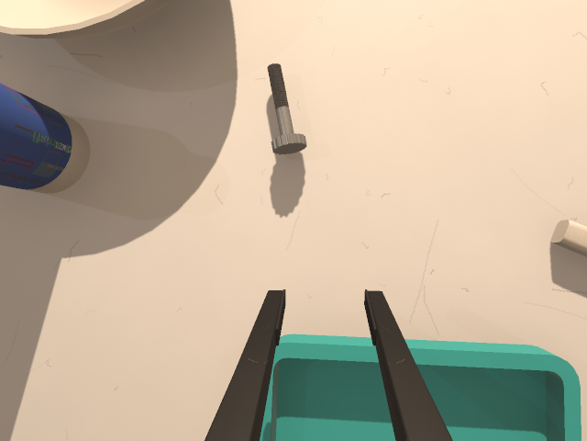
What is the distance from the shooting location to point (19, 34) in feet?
0.613

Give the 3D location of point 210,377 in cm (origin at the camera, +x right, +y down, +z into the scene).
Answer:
(-4.6, 8.7, 21.3)

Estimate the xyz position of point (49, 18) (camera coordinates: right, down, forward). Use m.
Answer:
(-0.138, -0.115, 0.226)

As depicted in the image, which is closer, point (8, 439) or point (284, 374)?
point (284, 374)

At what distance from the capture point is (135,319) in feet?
0.728

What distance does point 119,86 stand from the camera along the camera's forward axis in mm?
236

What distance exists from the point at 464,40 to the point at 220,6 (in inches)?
5.76

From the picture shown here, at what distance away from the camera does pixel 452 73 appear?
209 mm

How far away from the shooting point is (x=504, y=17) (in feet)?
0.679

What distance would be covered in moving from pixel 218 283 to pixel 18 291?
4.68 inches

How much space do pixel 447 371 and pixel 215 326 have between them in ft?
0.420

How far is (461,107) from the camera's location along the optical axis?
0.206m

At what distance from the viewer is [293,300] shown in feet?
0.690

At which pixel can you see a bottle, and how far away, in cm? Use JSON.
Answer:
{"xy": [3, 133], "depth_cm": 17.9}

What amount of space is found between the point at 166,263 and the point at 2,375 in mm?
114

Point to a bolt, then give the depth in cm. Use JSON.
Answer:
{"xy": [287, 137], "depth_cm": 19.9}

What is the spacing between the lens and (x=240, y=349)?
21.2 centimetres
